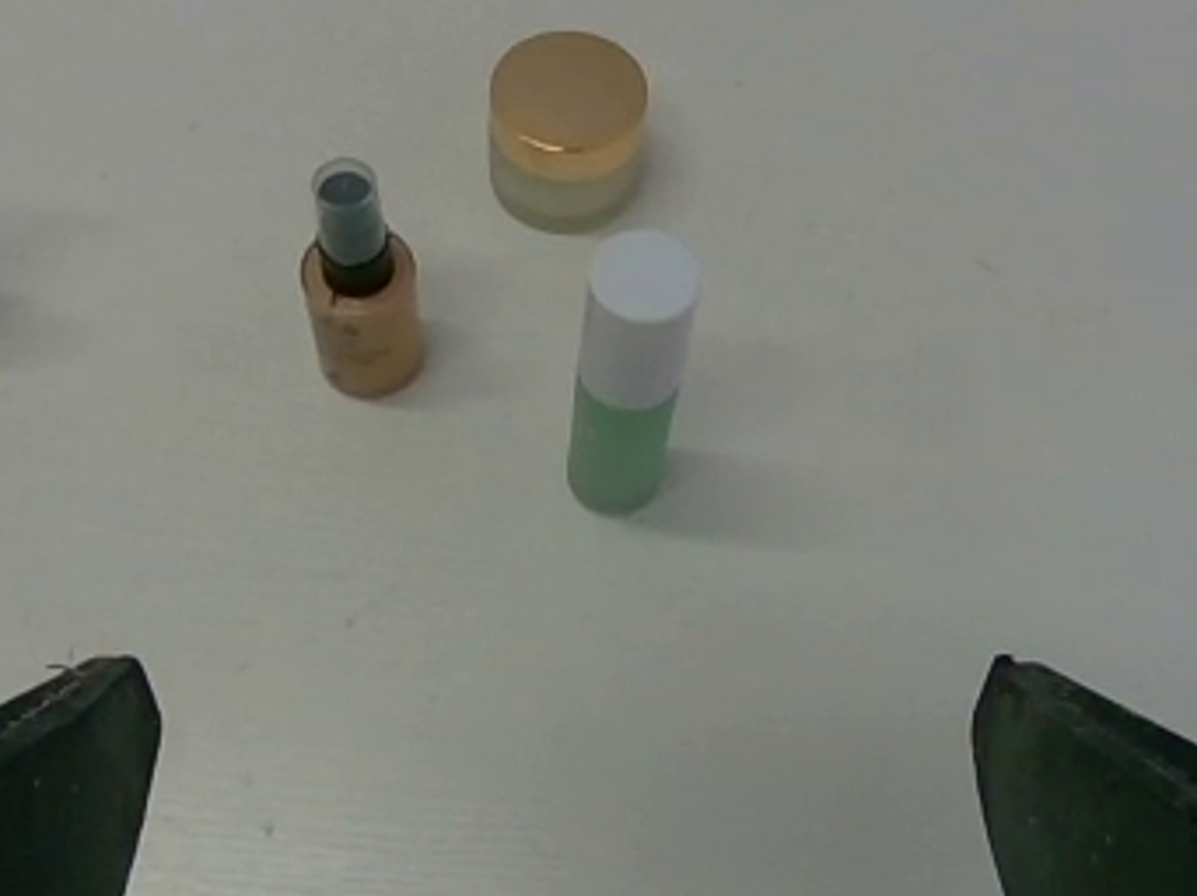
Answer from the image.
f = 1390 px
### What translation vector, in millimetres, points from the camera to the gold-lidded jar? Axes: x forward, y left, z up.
[469, -5, 125]

